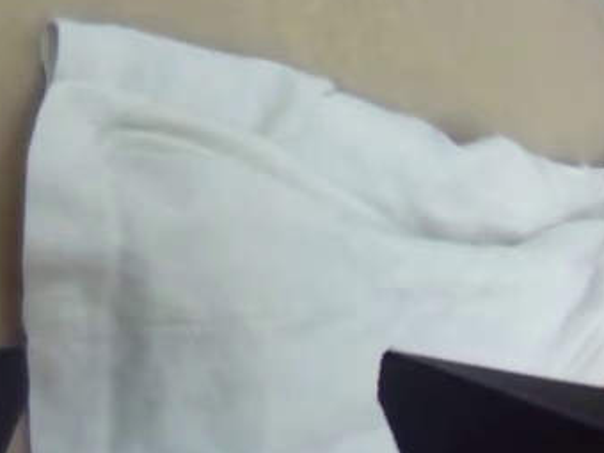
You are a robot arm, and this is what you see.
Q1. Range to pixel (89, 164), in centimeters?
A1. ~15.4 cm

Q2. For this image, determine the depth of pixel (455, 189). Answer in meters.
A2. ~0.264 m

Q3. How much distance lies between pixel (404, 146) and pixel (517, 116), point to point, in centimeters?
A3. ~17.7 cm

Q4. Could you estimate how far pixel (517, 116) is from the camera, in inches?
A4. ~15.0 in

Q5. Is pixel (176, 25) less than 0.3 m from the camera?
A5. Yes

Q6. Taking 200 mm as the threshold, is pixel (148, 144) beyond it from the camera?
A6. No

